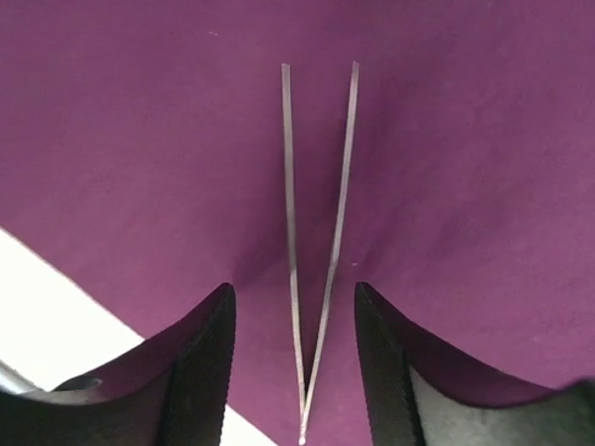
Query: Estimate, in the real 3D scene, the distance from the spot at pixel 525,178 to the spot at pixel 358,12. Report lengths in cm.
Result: It's about 6.6 centimeters.
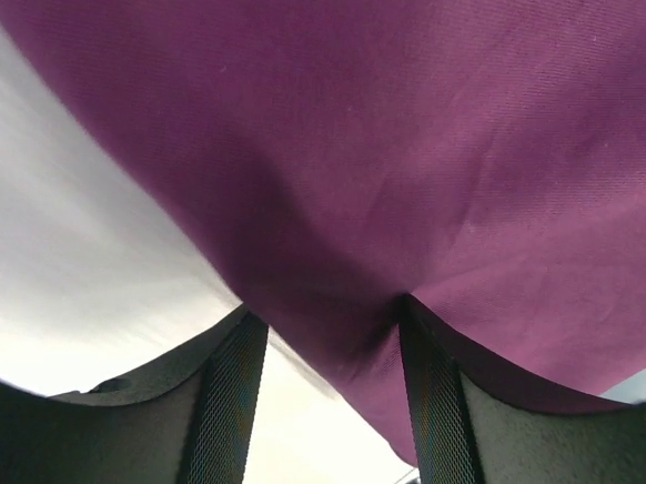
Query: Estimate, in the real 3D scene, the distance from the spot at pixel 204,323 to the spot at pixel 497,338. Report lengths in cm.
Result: It's about 11.4 centimeters.
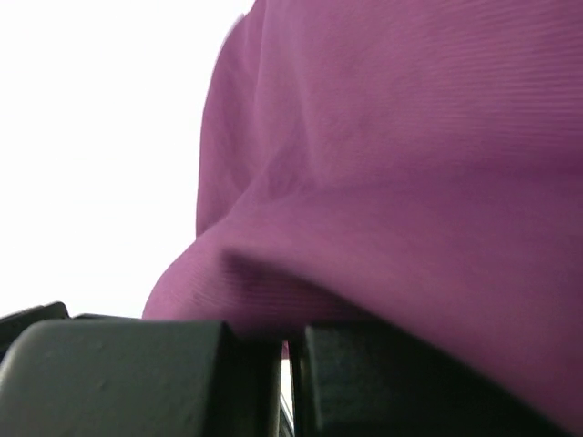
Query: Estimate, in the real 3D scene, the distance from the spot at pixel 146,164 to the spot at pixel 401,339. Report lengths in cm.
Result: It's about 54.5 centimeters.
